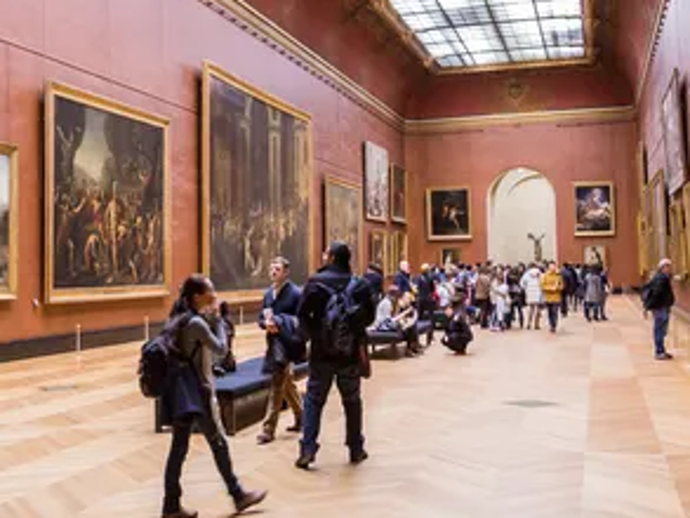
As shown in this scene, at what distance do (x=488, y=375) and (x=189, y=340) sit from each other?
8104mm

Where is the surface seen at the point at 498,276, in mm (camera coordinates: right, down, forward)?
(3568, 412, 23098)

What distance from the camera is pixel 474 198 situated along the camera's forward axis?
124 feet

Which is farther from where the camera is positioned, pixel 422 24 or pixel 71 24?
pixel 422 24

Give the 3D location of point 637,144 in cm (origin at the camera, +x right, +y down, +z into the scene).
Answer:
(1030, -409, 3531)

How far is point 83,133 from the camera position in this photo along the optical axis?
588 inches

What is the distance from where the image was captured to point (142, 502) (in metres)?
5.74

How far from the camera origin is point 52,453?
7.17 meters

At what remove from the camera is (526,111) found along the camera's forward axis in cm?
3769

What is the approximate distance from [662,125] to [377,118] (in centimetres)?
1360

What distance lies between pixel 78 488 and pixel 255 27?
18.0 m

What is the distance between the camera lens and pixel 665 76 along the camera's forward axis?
21.3 metres

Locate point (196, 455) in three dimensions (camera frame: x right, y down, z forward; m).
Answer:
(-1.14, 1.51, 7.18)

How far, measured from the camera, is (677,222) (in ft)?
63.8

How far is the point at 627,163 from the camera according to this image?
120 feet

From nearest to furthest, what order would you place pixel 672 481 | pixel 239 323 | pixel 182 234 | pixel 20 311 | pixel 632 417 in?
pixel 672 481
pixel 632 417
pixel 20 311
pixel 182 234
pixel 239 323

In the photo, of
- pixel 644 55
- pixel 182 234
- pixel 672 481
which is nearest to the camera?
pixel 672 481

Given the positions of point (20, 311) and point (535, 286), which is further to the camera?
point (535, 286)

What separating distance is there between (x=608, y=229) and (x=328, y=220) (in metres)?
13.6

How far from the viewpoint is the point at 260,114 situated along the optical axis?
22.4 m

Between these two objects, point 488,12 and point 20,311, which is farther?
point 488,12

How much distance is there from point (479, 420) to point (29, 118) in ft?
27.4

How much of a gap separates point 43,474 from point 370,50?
26.9 m
